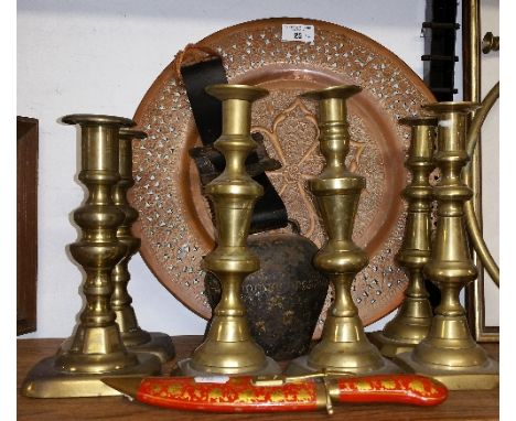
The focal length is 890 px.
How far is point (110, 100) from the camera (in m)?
1.000
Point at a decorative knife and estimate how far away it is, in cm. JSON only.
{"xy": [278, 391], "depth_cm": 71.8}
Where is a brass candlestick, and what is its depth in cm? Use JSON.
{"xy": [232, 244], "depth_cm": 76.8}
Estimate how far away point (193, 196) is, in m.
0.970
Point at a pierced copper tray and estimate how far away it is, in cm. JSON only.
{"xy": [285, 142], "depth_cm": 98.4}
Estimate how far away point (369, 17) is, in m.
1.043
